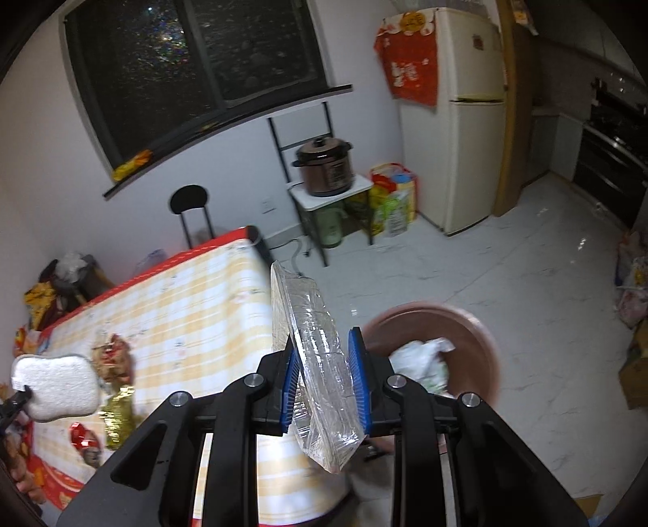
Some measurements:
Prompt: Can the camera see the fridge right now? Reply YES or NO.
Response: YES

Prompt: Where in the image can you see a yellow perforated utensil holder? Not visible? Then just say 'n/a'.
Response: n/a

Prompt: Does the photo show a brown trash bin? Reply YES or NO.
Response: YES

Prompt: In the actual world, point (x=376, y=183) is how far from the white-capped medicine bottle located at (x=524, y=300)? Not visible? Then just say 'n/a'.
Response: n/a

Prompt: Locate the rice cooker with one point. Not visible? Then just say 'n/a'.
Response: (x=324, y=166)

